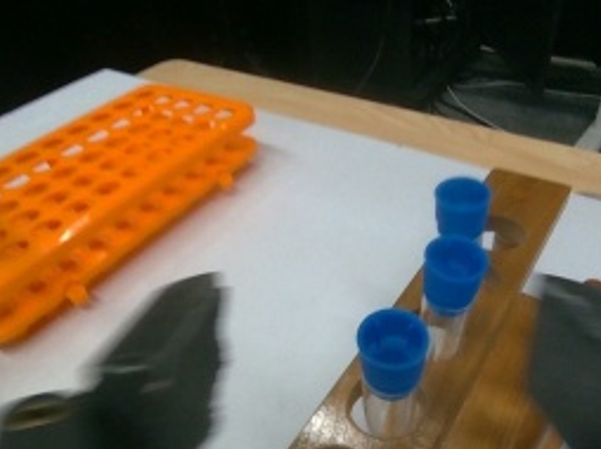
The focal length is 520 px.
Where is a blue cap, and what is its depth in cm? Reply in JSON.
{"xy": [391, 336], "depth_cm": 10.6}
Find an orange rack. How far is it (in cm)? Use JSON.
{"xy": [60, 206], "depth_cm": 31.1}
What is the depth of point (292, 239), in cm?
34.5
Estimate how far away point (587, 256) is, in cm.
30.9
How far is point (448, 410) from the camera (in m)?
0.15
